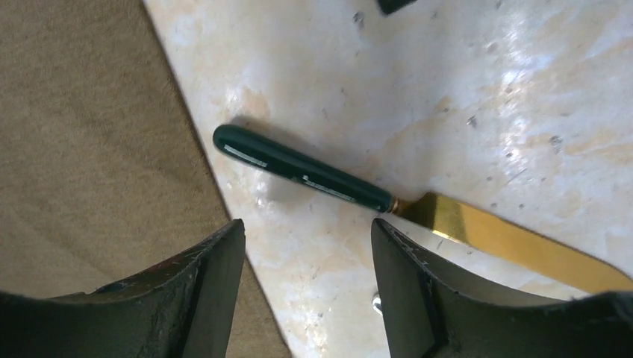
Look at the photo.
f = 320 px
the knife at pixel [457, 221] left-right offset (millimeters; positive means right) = +65
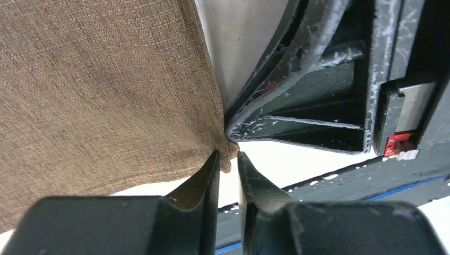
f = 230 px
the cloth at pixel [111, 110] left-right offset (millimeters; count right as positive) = -68
